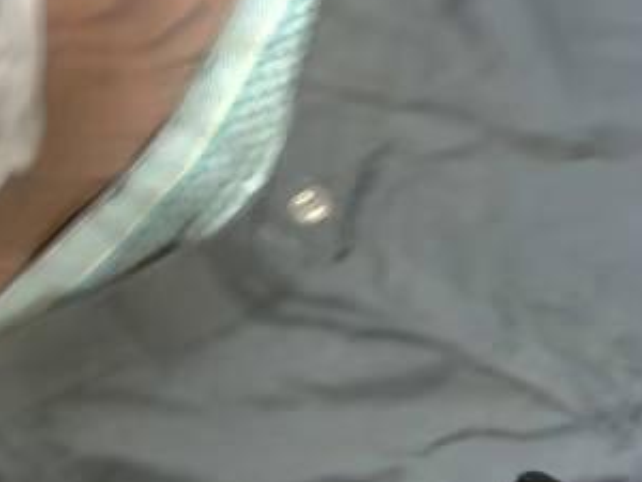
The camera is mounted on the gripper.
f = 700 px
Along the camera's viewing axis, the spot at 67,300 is 31 centimetres out.
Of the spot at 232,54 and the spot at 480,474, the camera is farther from the spot at 480,474.
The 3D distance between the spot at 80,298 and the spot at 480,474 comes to 22 centimetres.
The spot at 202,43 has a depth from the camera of 30 centimetres.
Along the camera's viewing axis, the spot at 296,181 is 32 centimetres out.
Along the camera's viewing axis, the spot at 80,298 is 31 centimetres out.
